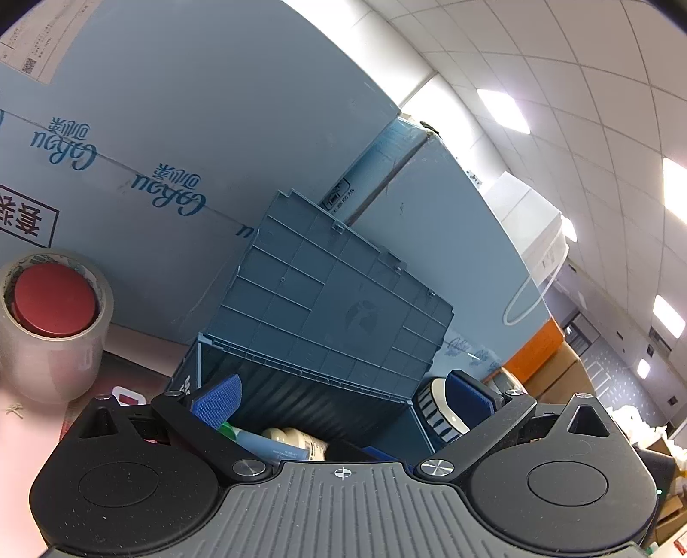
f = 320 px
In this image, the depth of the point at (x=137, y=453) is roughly 2.3 in.
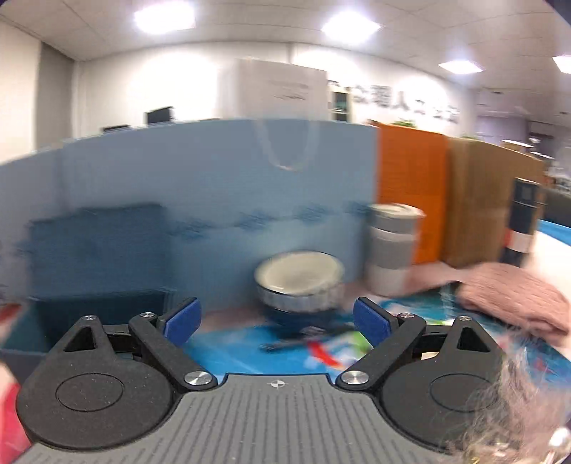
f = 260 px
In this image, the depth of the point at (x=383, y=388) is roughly 2.0 in.
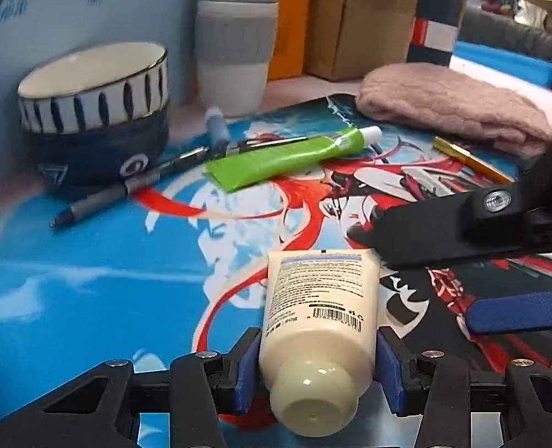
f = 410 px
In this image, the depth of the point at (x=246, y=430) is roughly 5.2 in.
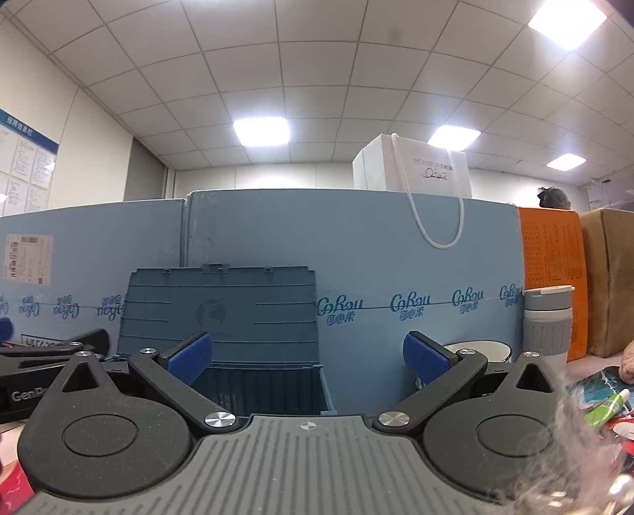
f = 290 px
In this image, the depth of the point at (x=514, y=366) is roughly 2.7 in.
